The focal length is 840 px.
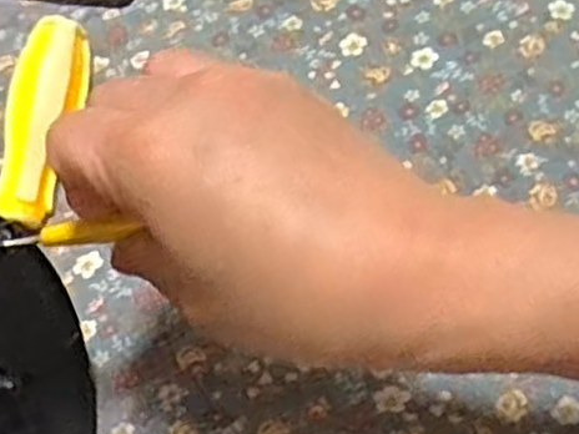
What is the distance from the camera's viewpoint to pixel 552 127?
0.36 m

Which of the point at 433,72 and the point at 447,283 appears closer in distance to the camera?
the point at 447,283

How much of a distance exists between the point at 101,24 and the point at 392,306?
285mm

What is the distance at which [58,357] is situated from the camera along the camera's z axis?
1.072ft

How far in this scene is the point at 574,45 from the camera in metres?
0.38

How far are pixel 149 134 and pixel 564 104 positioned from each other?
0.22 m

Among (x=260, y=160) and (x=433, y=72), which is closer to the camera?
(x=260, y=160)

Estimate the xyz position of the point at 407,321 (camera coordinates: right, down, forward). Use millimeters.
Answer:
(30, 26, 210)

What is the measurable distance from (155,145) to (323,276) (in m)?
0.06

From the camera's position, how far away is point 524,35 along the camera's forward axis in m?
0.38

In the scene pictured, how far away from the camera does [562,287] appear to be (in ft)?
0.66

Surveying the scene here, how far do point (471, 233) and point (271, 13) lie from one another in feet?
0.76

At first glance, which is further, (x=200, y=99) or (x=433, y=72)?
(x=433, y=72)

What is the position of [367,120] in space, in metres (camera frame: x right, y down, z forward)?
(0.036, -0.045, 0.382)

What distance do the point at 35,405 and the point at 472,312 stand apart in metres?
0.18

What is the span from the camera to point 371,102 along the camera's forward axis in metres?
0.39

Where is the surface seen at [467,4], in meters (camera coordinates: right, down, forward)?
(0.086, -0.103, 0.396)

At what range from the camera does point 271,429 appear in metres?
0.33

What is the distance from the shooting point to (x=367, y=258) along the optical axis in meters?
0.21

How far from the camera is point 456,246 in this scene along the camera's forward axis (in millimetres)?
213

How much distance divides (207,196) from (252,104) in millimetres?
33
